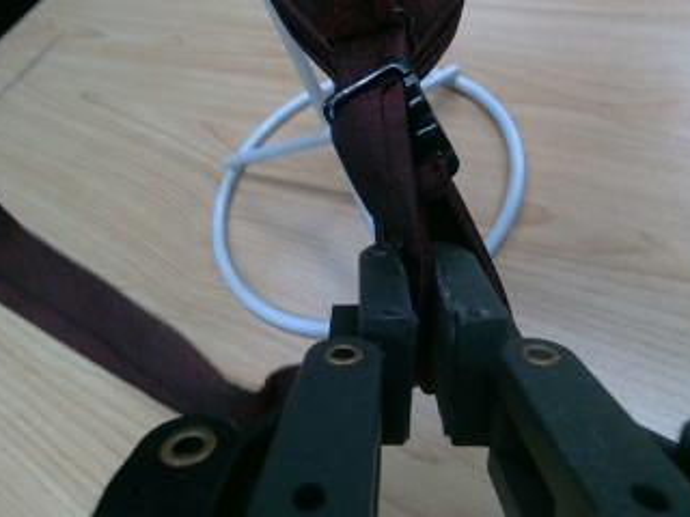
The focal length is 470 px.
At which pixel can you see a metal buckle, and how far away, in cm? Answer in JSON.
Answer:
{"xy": [380, 82], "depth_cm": 9.3}

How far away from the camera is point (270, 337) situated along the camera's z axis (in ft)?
0.588

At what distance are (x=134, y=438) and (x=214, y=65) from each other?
207 mm

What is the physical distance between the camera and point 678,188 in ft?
0.501

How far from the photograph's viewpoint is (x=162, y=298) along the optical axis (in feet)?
0.681

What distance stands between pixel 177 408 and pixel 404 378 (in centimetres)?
12.7

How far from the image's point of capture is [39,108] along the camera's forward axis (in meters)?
0.329

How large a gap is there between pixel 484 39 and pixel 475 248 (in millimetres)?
154

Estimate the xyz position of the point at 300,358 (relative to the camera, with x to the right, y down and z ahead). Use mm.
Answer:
(-16, 37, 173)

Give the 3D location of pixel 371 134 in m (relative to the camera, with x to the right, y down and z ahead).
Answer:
(0.006, -0.025, 0.094)

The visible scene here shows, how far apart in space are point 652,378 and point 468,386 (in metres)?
0.086

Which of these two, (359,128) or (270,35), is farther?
(270,35)

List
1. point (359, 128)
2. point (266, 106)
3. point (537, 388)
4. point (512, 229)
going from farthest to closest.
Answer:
point (266, 106) → point (512, 229) → point (359, 128) → point (537, 388)

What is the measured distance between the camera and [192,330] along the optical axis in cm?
19.4

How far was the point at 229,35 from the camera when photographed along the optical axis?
0.290 meters

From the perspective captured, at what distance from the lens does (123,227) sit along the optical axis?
0.781ft

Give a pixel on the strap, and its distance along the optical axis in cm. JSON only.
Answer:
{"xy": [395, 173], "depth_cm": 9.4}

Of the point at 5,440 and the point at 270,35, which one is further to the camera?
the point at 270,35

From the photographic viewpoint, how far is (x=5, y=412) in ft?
0.680
